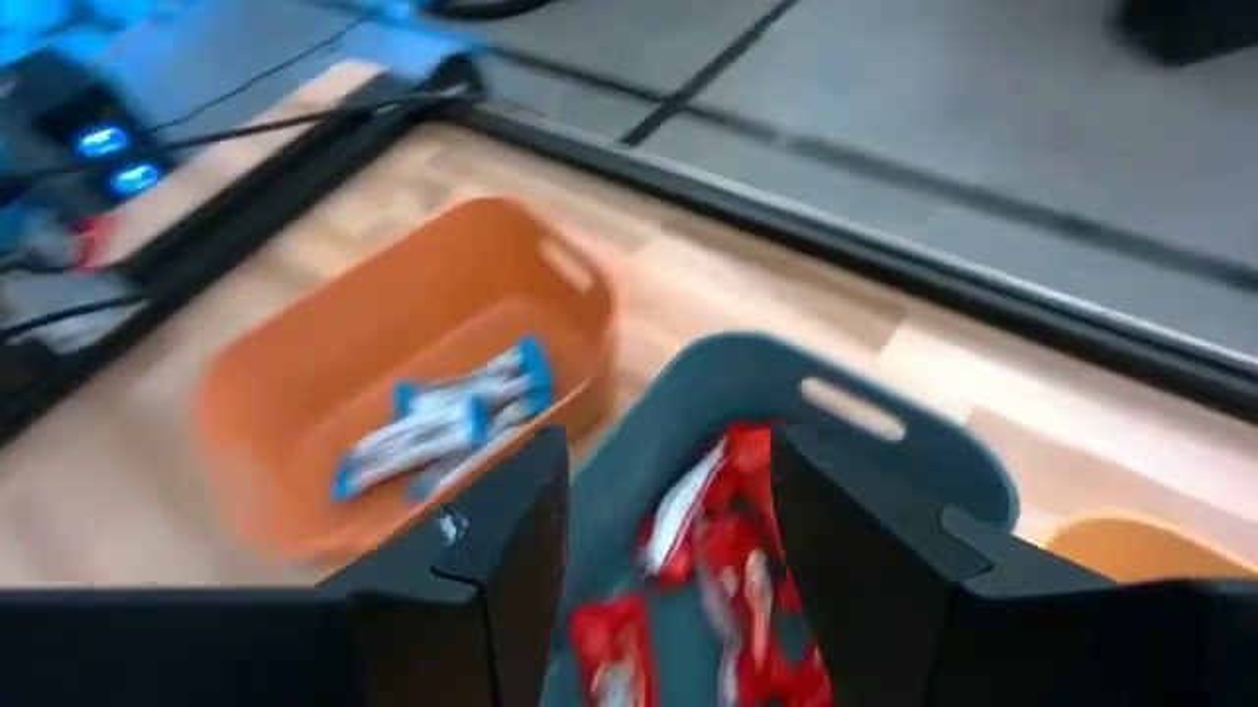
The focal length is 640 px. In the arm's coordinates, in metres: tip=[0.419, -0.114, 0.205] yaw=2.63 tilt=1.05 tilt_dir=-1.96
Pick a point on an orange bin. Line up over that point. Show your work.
Orange bin: at (1133, 548)
Going straight down, the gripper lands at: (746, 684)
Error right in the image ≈ 0.139 m
Error up in the image ≈ 0.031 m
Image right, in the arm's axes = (cos(yaw), sin(yaw)) = (cos(2.63), sin(2.63)) = (-0.872, 0.490)
Image up, in the arm's axes = (-sin(yaw), cos(yaw)) = (-0.490, -0.872)
Move = error right · image right + error up · image up = 0.139 · (-0.872, 0.490) + 0.031 · (-0.490, -0.872) = (-0.136, 0.041) m
Goal = tip + move = (0.419, -0.114) + (-0.136, 0.041) = (0.283, -0.073) m
Distance to move = √((-0.136)² + 0.041²) = 0.142 m
Lined up before moving (within 0.02 m)? 0.142 ≥ 0.02, so no
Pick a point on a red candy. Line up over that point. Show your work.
Red candy: at (610, 635)
Going straight down, the gripper lands at: (746, 684)
Error right in the image ≈ -0.056 m
Error up in the image ≈ 0.022 m
Image right, in the arm's axes = (cos(yaw), sin(yaw)) = (cos(2.63), sin(2.63)) = (-0.872, 0.490)
Image up, in the arm's axes = (-sin(yaw), cos(yaw)) = (-0.490, -0.872)
Move = error right · image right + error up · image up = -0.056 · (-0.872, 0.490) + 0.022 · (-0.490, -0.872) = (0.038, -0.047) m
Goal = tip + move = (0.419, -0.114) + (0.038, -0.047) = (0.457, -0.161) m
Distance to move = √(0.038² + (-0.047)²) = 0.060 m
Lined up before moving (within 0.02 m)? 0.060 ≥ 0.02, so no
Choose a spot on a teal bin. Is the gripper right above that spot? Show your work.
Teal bin: at (732, 381)
Going straight down, the gripper lands at: (746, 684)
Error right in the image ≈ 0.008 m (as if seen from straight overhead; perspective puts the point's pixel left of the landing spot)
Error up in the image ≈ 0.125 m
Image right, in the arm's axes = (cos(yaw), sin(yaw)) = (cos(2.63), sin(2.63)) = (-0.872, 0.490)
Image up, in the arm's axes = (-sin(yaw), cos(yaw)) = (-0.490, -0.872)
Move = error right · image right + error up · image up = 0.008 · (-0.872, 0.490) + 0.125 · (-0.490, -0.872) = (-0.068, -0.105) m
Goal = tip + move = (0.419, -0.114) + (-0.068, -0.105) = (0.351, -0.219) m
Distance to move = √((-0.068)² + (-0.105)²) = 0.125 m
Lined up (within 0.02 m)? 0.125 ≥ 0.02, so no
